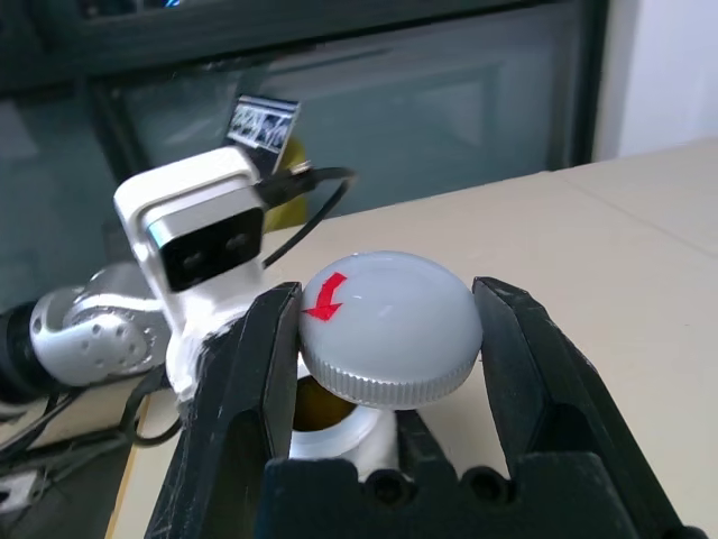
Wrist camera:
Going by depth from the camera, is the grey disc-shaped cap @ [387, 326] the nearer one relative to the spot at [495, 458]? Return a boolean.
true
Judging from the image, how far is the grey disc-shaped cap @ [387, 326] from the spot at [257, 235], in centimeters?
7.3 centimeters
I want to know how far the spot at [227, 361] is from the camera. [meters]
0.089 meters
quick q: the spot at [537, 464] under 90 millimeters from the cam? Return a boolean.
true
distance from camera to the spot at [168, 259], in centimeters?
14.5 centimeters
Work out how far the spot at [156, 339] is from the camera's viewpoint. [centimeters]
23.3 centimeters
